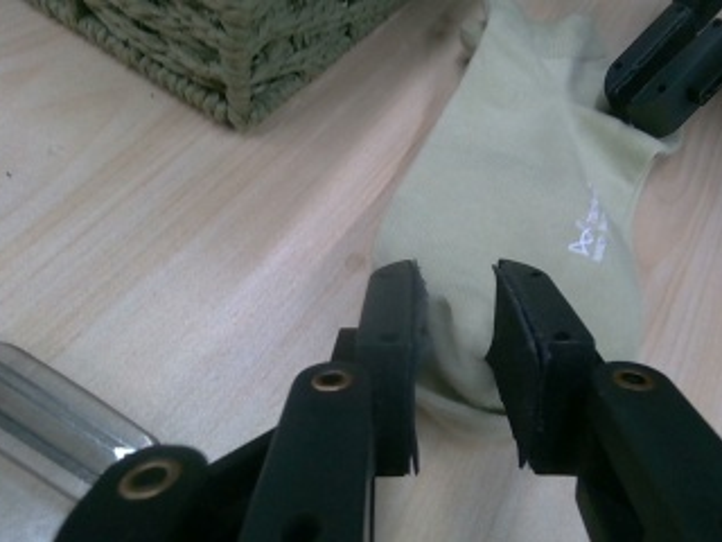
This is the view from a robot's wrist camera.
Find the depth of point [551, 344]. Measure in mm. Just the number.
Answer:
71
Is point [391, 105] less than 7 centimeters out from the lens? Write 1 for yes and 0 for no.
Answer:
0
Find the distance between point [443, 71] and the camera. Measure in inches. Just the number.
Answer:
7.3
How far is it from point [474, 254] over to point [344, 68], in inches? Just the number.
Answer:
3.7
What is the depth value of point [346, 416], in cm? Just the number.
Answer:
6.3
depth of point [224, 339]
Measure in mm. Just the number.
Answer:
120
